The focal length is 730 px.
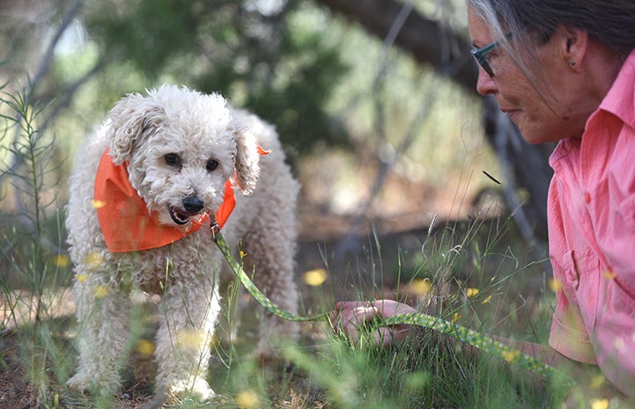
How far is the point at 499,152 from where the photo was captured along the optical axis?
6.03 m

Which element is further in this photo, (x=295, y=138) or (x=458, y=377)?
(x=295, y=138)

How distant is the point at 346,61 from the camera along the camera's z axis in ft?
21.4

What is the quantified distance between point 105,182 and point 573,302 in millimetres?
1892

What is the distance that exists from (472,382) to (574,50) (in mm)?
1198

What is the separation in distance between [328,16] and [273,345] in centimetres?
360

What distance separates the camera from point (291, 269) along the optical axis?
4.35m

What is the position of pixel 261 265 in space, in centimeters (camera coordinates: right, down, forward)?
(-33, 35, 426)

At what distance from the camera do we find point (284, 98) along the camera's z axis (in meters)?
5.57

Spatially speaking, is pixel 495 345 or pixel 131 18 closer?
pixel 495 345

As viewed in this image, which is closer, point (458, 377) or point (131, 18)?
point (458, 377)

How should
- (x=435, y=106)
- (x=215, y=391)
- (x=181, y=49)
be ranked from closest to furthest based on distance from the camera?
(x=215, y=391) < (x=181, y=49) < (x=435, y=106)

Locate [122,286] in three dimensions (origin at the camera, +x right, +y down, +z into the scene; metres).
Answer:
(-0.84, 0.35, 3.14)

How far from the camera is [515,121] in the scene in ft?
8.84

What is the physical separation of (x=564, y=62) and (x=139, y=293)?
1988 mm

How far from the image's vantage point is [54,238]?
15.7ft

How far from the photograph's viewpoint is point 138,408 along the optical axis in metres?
2.84

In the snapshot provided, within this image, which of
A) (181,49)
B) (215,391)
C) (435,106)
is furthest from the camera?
(435,106)

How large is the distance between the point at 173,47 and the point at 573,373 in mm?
3793

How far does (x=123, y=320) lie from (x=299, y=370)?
2.88ft

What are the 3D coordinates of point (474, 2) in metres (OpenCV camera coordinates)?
(0.56, -0.72, 2.59)

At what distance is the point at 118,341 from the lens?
3121 millimetres

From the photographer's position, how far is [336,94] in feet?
22.1
